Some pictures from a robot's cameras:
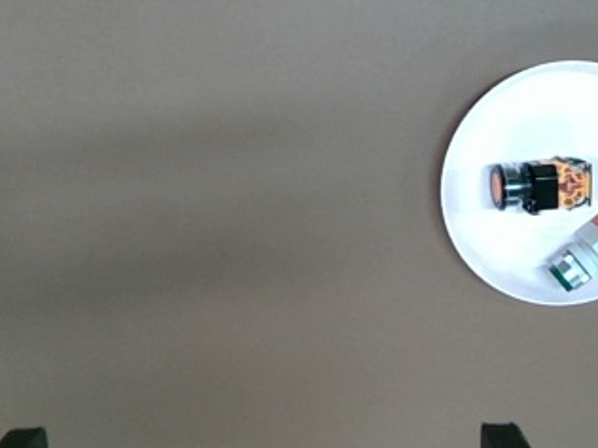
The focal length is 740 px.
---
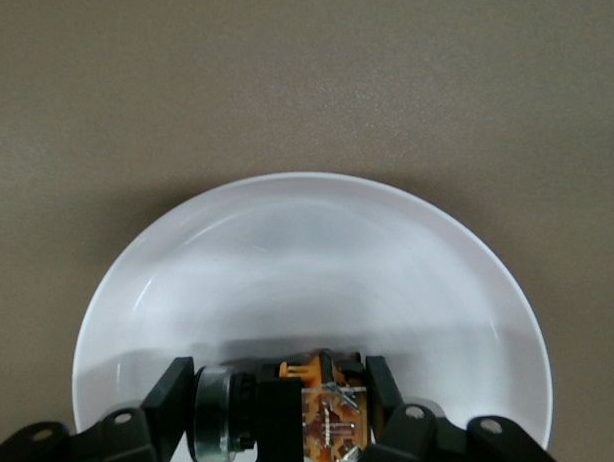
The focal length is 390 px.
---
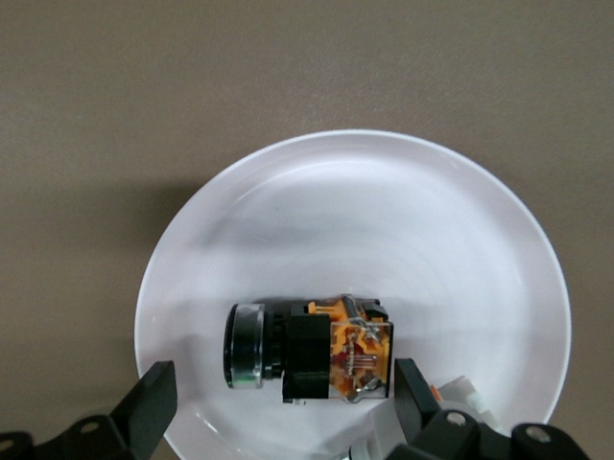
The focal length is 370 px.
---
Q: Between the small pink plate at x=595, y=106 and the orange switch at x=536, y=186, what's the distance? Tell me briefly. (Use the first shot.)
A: About 78 millimetres, straight-line.
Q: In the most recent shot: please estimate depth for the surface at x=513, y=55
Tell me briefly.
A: That's 156 millimetres.
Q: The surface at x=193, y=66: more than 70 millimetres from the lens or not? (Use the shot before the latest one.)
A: Yes
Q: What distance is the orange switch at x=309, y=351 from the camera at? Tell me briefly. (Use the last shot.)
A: The depth is 149 millimetres.
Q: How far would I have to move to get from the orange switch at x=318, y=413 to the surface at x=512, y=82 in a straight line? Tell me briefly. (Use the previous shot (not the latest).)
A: Around 145 millimetres.
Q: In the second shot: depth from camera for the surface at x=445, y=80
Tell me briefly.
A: I'd say 147 millimetres.
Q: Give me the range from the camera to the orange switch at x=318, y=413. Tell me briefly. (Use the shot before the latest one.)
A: Its depth is about 143 millimetres.
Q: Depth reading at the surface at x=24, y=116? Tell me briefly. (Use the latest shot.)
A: It's roughly 161 millimetres from the lens.
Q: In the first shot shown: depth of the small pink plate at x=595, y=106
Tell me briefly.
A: 535 millimetres or so.
